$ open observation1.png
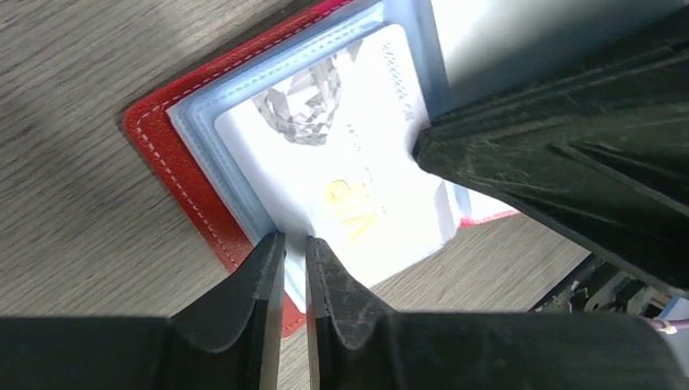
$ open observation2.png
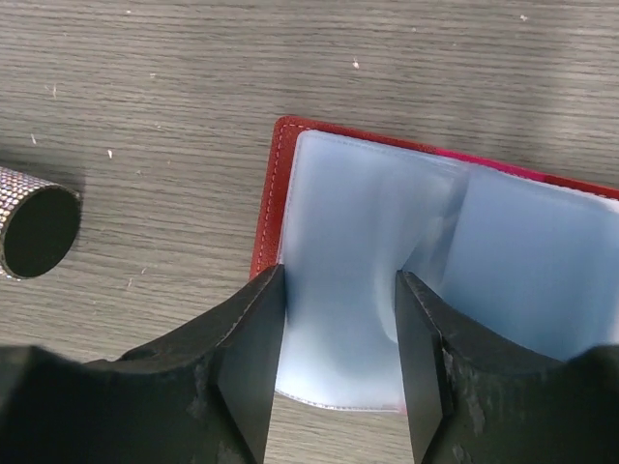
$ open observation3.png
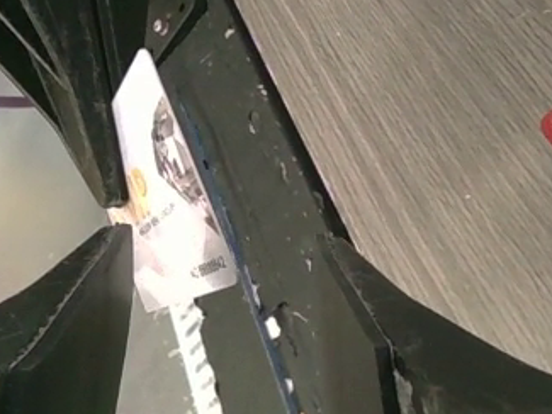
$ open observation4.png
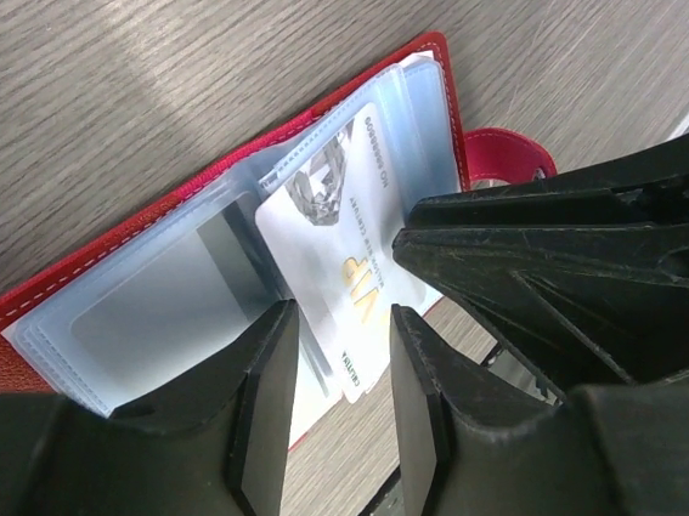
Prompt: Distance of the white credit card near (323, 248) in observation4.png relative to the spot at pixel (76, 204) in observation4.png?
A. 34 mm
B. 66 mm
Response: B.

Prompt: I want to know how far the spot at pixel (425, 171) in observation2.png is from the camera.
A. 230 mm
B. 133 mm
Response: B.

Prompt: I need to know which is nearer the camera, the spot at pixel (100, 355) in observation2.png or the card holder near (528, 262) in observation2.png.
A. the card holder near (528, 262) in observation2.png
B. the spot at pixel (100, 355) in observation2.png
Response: A.

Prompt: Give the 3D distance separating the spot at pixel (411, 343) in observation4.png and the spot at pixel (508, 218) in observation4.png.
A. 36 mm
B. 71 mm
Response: B.

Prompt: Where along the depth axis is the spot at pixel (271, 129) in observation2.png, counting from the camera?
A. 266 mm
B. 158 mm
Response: B.

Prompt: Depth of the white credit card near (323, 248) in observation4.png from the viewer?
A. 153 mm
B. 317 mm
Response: A.

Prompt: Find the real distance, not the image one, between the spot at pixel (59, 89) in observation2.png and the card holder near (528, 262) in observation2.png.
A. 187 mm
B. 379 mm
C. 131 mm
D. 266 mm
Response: A.

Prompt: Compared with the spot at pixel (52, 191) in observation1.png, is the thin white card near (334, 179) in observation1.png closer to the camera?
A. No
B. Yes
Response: A.

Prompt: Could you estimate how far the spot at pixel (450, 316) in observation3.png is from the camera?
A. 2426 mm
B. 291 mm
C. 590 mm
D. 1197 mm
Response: B.

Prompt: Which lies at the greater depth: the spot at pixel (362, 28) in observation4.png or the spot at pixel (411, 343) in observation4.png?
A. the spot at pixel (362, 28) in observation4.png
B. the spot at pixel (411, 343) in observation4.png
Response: A.

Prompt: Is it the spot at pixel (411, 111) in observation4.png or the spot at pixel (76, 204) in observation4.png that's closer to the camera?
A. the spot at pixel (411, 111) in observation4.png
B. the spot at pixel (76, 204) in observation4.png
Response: B.

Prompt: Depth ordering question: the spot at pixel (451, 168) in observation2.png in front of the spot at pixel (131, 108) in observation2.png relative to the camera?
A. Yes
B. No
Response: A.

